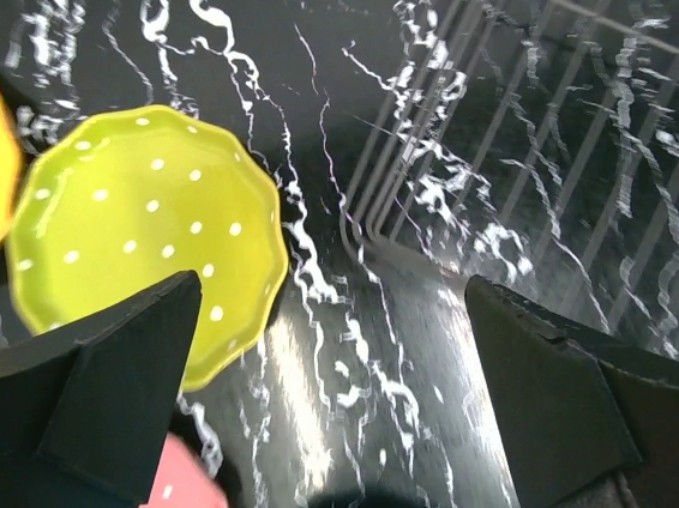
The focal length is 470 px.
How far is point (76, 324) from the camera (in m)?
0.097
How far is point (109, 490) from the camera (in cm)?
9.3
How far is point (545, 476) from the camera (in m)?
0.095
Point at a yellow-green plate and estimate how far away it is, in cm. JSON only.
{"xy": [145, 233], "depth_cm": 33.1}
